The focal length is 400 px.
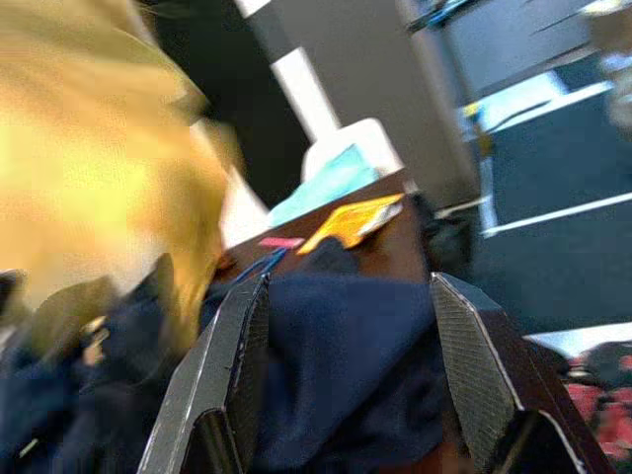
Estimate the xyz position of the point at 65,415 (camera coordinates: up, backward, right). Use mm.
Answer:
(-134, -302, -185)

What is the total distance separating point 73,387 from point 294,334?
20.8 centimetres

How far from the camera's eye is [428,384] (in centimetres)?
24.9

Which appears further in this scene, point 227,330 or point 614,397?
point 614,397

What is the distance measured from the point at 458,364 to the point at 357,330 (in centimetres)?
15.3

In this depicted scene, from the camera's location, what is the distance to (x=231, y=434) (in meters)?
0.069

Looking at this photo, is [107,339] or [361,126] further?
[361,126]

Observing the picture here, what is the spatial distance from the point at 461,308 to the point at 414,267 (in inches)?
13.66

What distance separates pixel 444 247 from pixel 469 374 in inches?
32.86

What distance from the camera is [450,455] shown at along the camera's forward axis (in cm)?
23.4

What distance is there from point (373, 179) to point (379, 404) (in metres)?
0.772

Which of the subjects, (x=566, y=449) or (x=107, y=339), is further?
(x=107, y=339)

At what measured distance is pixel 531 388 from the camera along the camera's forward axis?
0.068m

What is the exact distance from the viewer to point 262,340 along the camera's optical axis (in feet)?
0.304

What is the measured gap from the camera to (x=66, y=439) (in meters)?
0.283

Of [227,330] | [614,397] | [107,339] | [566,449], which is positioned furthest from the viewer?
[614,397]

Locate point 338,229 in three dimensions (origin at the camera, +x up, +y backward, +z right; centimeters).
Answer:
(0.8, -61.1, 3.6)

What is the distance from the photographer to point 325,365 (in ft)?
0.736

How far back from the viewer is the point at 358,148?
1.071 metres

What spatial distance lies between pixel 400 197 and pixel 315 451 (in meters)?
0.441

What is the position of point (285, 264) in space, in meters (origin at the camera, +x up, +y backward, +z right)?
(-0.045, -0.621, -0.044)

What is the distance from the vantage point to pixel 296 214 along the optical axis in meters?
0.968

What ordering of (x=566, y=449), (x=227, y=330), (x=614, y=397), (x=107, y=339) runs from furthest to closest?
(x=614, y=397)
(x=107, y=339)
(x=227, y=330)
(x=566, y=449)
